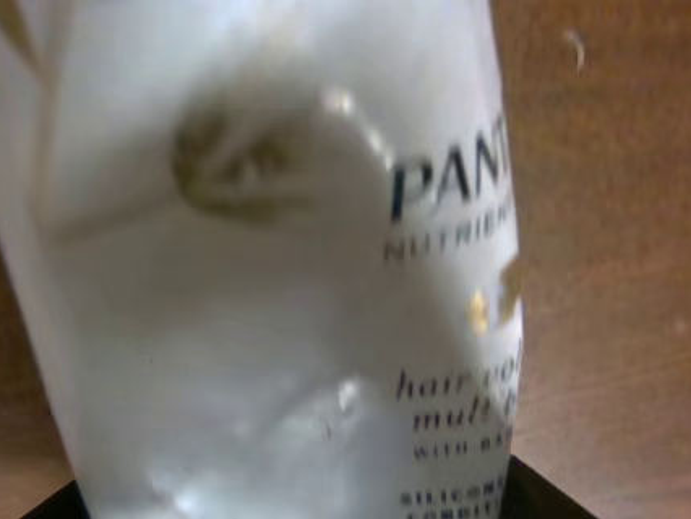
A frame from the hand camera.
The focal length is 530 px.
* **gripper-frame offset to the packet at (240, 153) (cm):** left by 0.7, up by 6.0 and back by 0.9
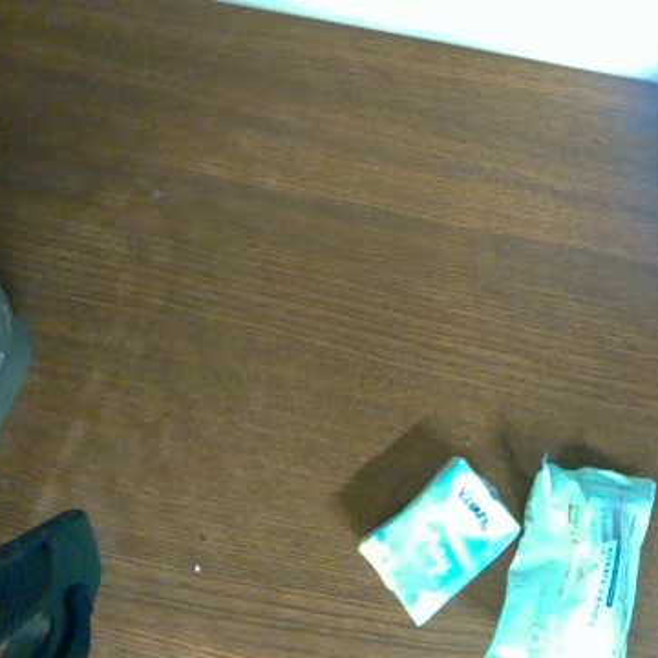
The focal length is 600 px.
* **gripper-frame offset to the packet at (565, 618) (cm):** right by 8.8, down by 19.2 and forward by 13.5
